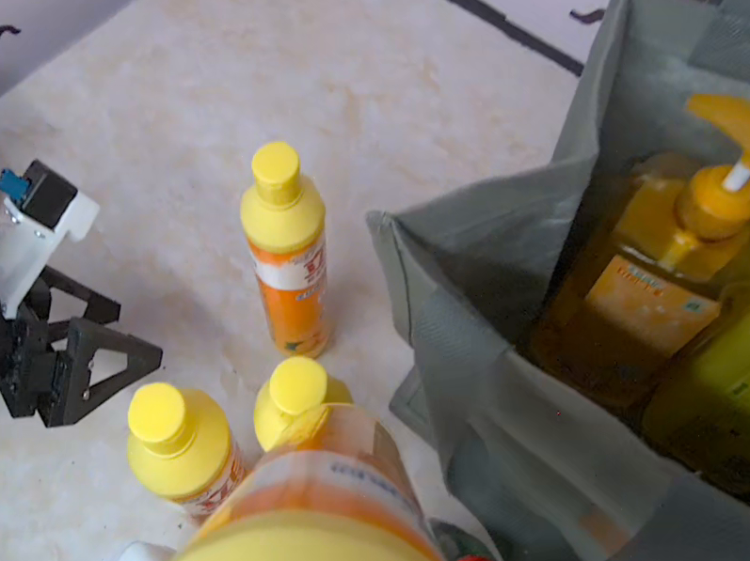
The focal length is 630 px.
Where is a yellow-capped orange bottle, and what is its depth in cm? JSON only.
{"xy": [279, 209], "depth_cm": 37.9}
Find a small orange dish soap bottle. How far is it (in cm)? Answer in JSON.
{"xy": [674, 267], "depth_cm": 37.4}
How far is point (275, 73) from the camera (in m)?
0.726
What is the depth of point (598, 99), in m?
0.327
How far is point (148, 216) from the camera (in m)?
0.647
